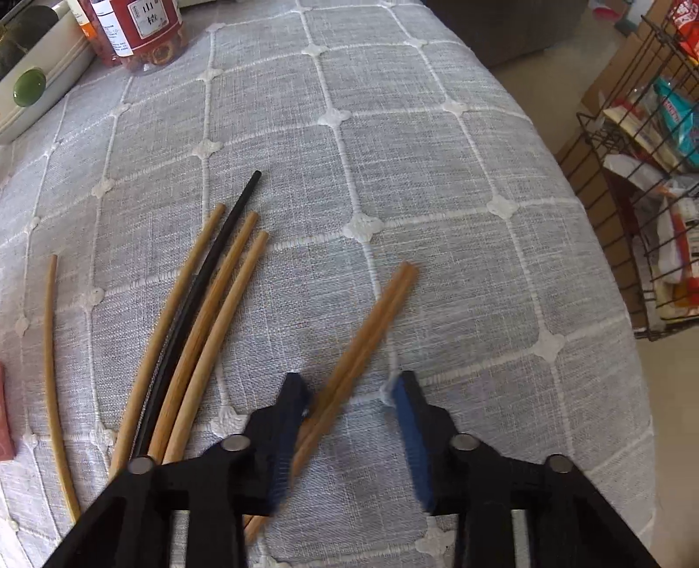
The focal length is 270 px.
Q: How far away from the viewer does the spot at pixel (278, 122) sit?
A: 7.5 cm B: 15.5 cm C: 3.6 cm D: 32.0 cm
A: B
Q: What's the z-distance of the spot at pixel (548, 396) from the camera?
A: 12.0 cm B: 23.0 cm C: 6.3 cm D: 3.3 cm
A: A
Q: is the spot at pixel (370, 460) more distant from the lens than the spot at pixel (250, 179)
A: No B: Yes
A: A
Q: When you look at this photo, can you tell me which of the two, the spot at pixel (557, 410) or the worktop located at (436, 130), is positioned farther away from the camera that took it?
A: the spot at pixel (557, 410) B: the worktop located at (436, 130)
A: B
